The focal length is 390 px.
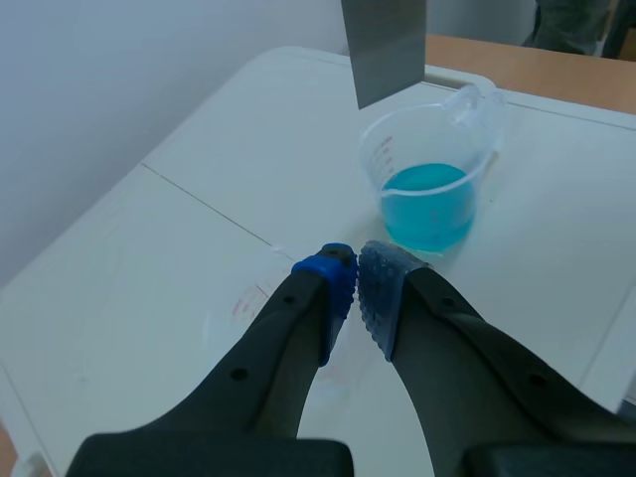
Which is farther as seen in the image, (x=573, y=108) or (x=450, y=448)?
(x=573, y=108)

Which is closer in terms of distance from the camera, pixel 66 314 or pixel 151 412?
pixel 151 412

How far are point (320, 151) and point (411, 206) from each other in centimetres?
18.7

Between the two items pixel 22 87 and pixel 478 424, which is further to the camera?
pixel 22 87

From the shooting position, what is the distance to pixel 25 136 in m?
0.552

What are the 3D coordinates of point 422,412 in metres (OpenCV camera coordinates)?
(0.025, 0.041, 0.096)

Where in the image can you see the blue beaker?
(429, 197)

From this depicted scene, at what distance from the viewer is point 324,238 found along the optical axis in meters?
0.378

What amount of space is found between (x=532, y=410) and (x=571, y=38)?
1338 mm

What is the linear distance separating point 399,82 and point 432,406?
18.6 cm

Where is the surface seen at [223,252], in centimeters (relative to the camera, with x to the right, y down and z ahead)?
(-10.2, 0.7, 40.7)

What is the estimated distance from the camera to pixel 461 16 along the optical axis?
1.191 m

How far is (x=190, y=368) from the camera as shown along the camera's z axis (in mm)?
342

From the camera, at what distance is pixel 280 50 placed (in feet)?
1.977

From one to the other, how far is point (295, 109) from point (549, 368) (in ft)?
1.595

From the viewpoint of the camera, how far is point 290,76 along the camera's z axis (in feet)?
1.815

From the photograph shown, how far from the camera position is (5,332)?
433 millimetres

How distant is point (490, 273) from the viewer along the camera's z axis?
30.8 centimetres
